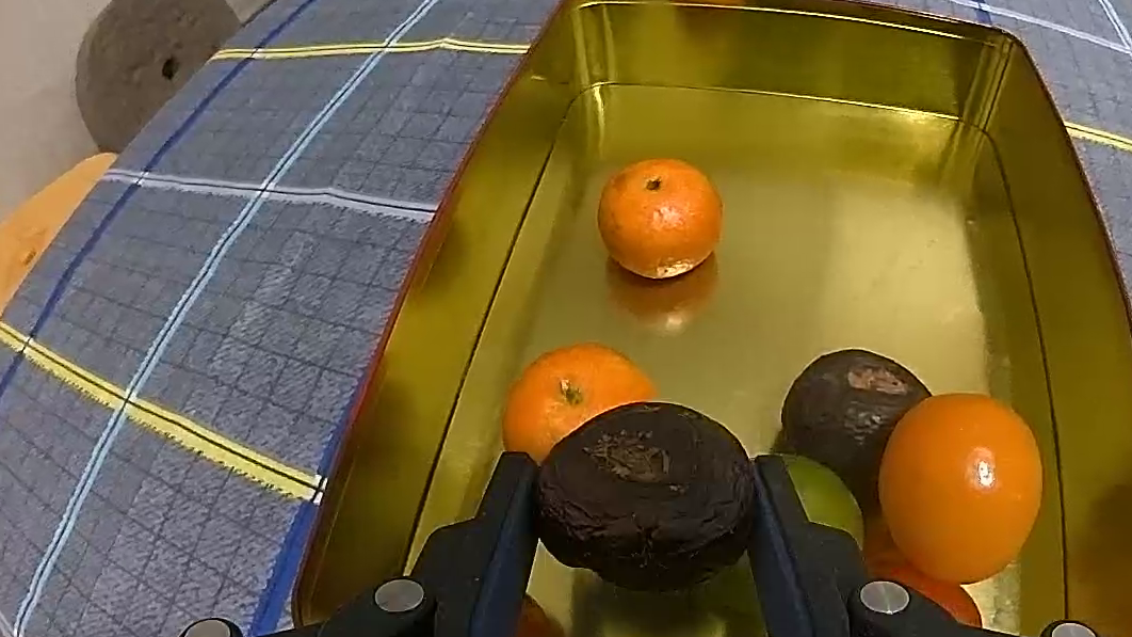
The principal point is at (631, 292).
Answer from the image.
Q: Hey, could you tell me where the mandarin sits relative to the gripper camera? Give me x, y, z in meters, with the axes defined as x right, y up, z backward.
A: (0.007, 0.023, -0.186)
